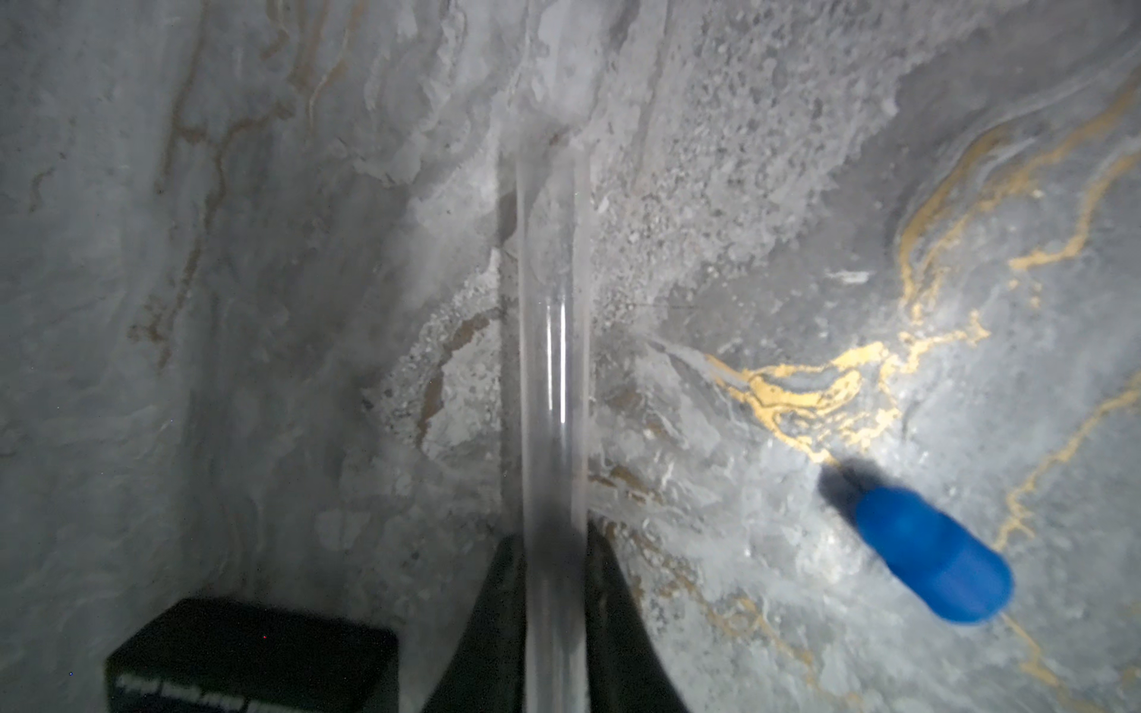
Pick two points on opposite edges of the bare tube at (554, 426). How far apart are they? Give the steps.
True span ~ 1.5 cm
Opposite edges: (521, 427), (588, 426)
Span in the image = sqrt((588 - 521)**2 + (427 - 426)**2) = 67 px
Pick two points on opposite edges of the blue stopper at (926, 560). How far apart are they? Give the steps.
True span ~ 1.4 cm
Opposite edges: (907, 585), (957, 521)
Span in the image = sqrt((957 - 907)**2 + (585 - 521)**2) = 81 px
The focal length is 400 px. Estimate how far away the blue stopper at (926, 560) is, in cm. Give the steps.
Distance from the camera = focal length * true span / span in the image = 400 * 1.4 / 81 = 6.9 cm
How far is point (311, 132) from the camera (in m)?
0.087
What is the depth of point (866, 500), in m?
0.078
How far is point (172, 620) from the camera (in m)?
0.096
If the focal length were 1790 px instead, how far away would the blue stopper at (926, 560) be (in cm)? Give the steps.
Distance from the camera = focal length * true span / span in the image = 1790 * 1.4 / 81 = 30.9 cm
